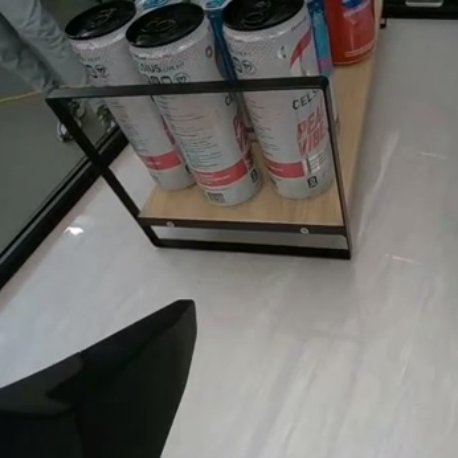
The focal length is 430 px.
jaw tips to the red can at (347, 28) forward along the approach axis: 39.3 cm
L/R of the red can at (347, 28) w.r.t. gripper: right
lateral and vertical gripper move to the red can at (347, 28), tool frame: right 4.7 cm and up 11.3 cm
